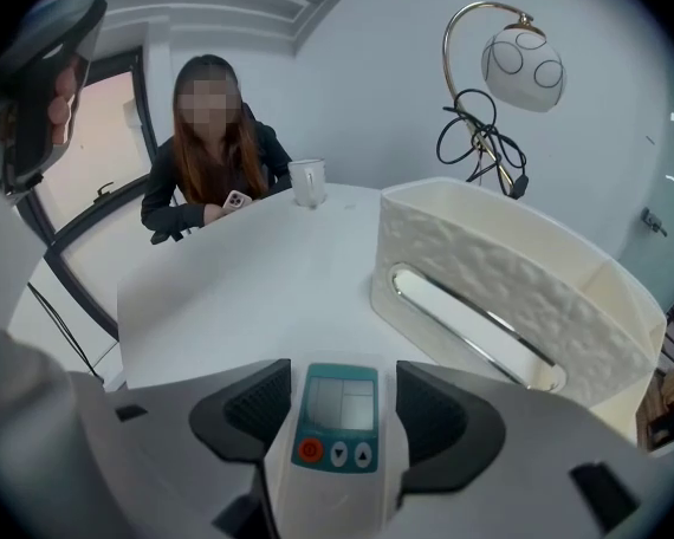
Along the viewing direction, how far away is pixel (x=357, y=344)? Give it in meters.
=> 0.144 m
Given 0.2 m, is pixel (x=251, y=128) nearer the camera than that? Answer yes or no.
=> no
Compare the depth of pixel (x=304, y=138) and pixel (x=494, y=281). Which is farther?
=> pixel (x=304, y=138)
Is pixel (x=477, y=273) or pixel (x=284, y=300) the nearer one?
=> pixel (x=477, y=273)
